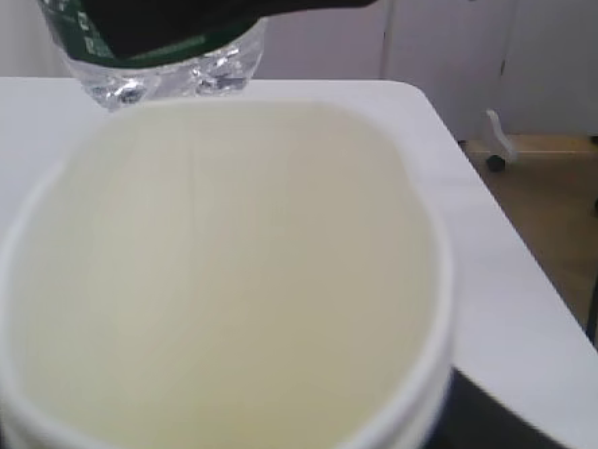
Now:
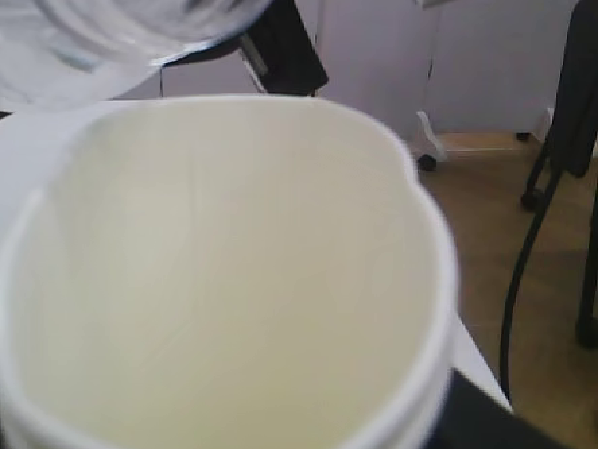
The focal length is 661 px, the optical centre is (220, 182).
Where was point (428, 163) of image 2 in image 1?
[497, 164]
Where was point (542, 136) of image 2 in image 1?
out of view
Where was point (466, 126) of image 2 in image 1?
[538, 127]
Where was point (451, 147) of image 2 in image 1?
[522, 149]
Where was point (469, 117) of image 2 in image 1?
[541, 118]
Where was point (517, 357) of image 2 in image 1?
hidden
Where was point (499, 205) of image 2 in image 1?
[570, 210]
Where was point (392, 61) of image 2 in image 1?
[462, 58]
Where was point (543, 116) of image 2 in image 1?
out of view
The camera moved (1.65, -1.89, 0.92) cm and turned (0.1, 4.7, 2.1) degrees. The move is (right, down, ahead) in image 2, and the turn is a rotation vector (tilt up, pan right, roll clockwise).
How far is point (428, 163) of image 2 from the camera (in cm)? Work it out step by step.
Same point in image 1: (497, 164)
Lens distortion: small
Without the rotation = (497, 164) rotated by (-0.1, -4.7, -2.1) degrees = (434, 157)
Shift in x = 434 - 428 = 6 px, too small to triangulate
Depth ≈ 199.2 cm
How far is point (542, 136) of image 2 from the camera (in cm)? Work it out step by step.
Same point in image 1: out of view, so can't triangulate
Depth ≈ 209.9 cm
